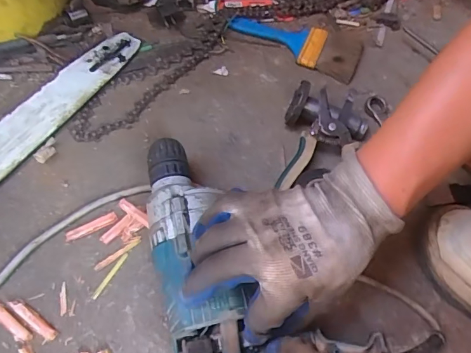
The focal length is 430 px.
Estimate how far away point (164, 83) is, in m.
0.542
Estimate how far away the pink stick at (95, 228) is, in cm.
42.9
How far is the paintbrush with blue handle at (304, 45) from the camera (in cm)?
60.4
